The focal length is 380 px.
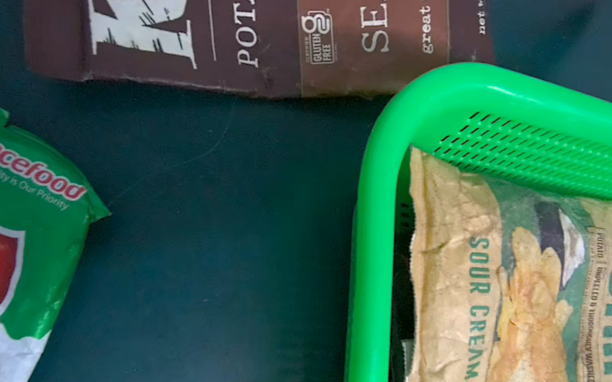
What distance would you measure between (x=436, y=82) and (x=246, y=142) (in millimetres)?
118

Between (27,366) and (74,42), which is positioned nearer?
(27,366)

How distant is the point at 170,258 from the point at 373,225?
0.409ft

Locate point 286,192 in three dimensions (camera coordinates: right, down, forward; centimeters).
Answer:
(-1.2, 0.2, 24.8)

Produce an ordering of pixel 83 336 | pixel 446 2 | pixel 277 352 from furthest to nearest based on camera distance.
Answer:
pixel 446 2 → pixel 277 352 → pixel 83 336

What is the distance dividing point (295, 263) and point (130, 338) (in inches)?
3.99

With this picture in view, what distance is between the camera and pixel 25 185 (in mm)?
179

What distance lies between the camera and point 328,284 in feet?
0.807

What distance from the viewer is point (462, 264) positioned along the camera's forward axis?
7.77 inches

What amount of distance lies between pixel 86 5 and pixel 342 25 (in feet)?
0.469

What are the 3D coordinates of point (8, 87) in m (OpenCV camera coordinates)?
(-0.153, -0.049, 0.213)

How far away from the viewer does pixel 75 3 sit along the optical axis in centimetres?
21.1

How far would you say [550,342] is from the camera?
216 millimetres

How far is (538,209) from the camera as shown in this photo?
0.736 ft

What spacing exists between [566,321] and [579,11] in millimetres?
279

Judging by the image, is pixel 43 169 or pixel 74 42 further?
pixel 74 42

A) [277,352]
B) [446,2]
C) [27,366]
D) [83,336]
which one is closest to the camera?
[27,366]

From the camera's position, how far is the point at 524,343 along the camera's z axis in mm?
208

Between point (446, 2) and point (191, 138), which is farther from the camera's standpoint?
point (446, 2)

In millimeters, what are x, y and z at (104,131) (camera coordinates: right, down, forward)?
(-111, -30, 223)

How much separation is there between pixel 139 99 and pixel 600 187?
12.49 inches

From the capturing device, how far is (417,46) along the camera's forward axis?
0.846ft

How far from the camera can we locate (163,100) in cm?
23.6
